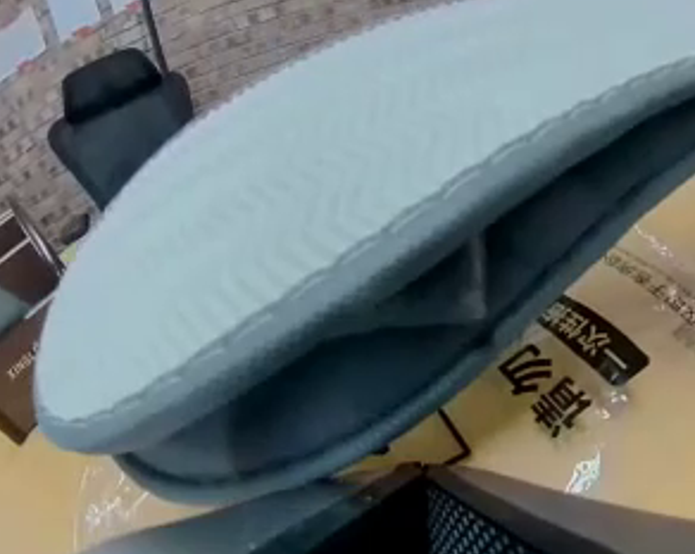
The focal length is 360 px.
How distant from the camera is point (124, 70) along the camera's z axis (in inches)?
42.55

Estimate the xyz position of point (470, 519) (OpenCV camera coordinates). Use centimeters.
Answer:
(2.8, 6.0, 7.4)

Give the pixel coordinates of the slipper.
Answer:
[398,179]

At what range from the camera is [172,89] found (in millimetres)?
1208

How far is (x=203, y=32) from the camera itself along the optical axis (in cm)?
133.5

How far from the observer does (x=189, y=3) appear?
126.4 centimetres

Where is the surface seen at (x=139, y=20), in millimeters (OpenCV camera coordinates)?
(-900, -1057, 1259)

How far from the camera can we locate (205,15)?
130.1 centimetres

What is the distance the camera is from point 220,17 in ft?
4.315

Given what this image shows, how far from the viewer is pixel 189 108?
126.9 centimetres

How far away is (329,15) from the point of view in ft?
4.496
